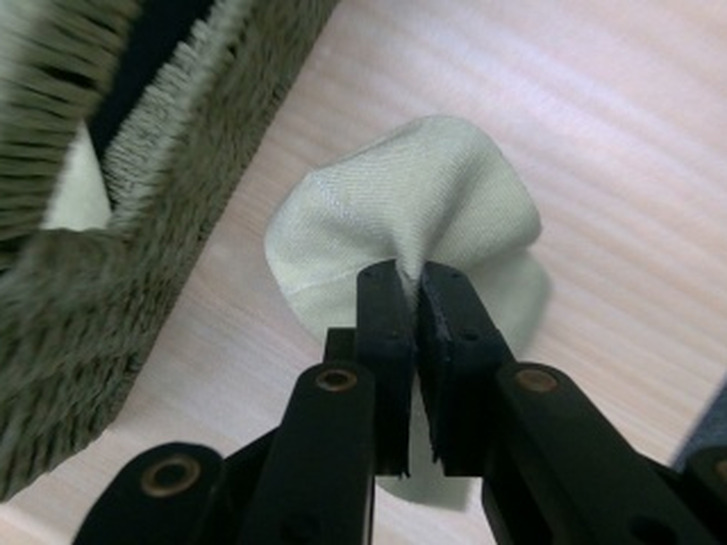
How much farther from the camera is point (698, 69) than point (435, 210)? 2.2 inches.
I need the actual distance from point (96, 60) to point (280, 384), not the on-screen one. 5.4 inches.
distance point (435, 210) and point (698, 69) 5.2 inches.
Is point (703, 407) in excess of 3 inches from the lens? Yes.
